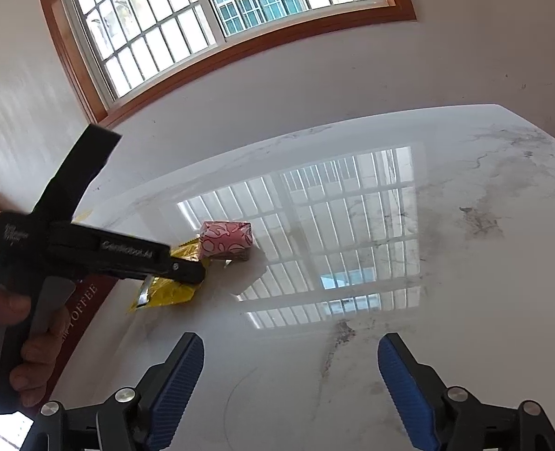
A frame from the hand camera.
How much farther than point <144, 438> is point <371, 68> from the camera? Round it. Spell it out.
thirty-four inches

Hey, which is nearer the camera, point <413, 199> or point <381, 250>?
point <381, 250>

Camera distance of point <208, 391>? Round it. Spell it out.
six inches

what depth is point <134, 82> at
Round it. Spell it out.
forty-nine inches

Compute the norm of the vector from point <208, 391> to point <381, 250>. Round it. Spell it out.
six inches

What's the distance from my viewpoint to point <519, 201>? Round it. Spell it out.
seven inches

